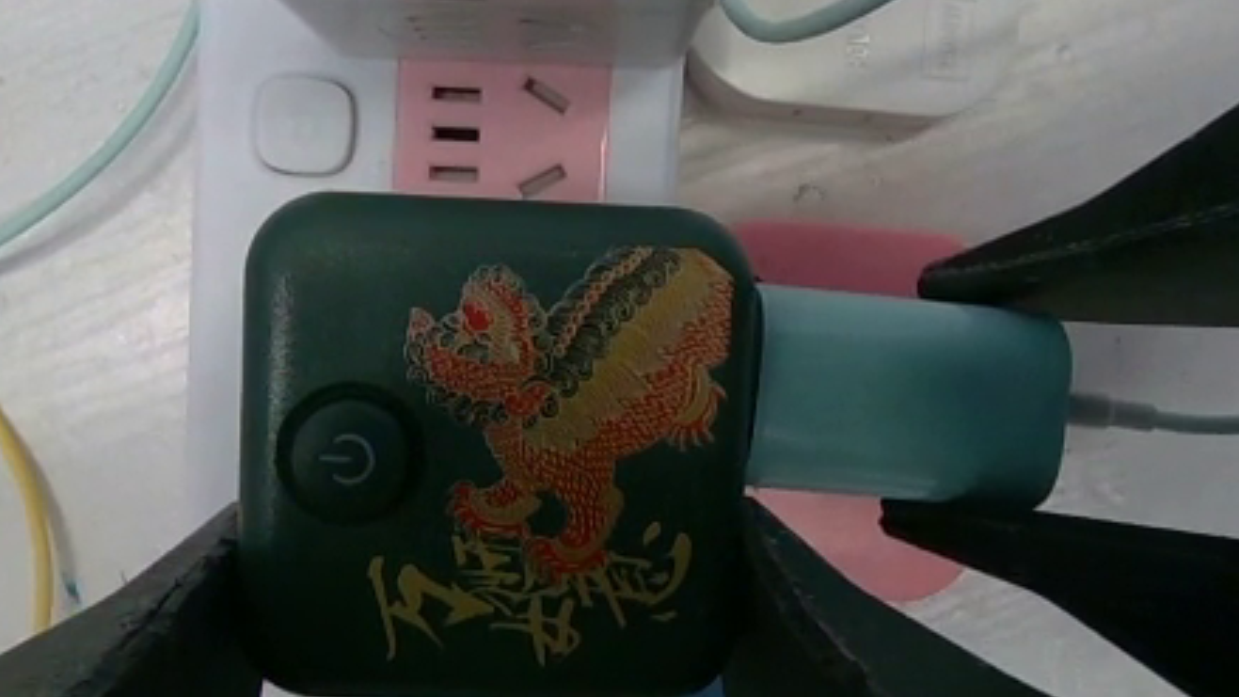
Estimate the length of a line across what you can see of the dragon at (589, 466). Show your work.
True span ≈ 2.9 cm
Opposite edges: (566, 293), (602, 562)
Apparent span = sqrt((602 - 566)^2 + (562 - 293)^2) = 271 px
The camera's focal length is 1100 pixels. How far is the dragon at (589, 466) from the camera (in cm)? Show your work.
Depth = focal length * true span / apparent span = 1100 * 2.9 / 271 = 11.8 cm
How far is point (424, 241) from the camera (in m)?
0.114
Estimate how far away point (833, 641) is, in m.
0.093
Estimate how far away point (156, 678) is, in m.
0.094
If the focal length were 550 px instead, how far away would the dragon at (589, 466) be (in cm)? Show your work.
Depth = focal length * true span / apparent span = 550 * 2.9 / 271 = 5.9 cm
